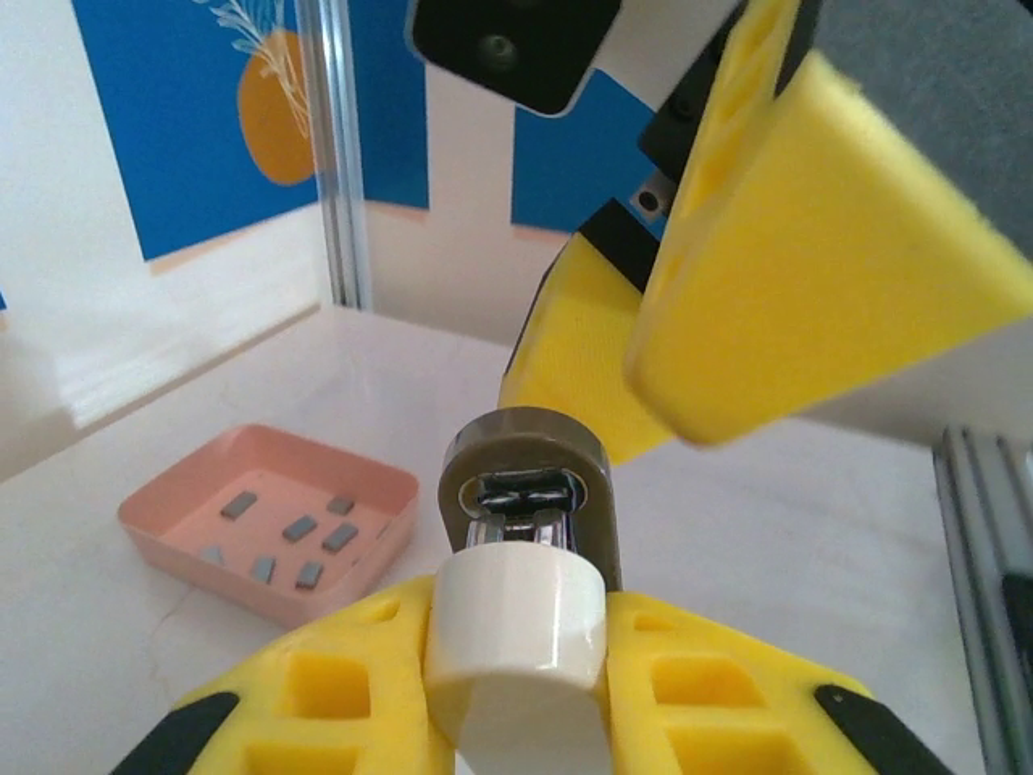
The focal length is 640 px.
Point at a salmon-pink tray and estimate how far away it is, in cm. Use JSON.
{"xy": [284, 523], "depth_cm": 48.3}
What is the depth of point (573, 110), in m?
0.66
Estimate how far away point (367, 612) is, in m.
0.08
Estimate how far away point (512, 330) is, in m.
0.81
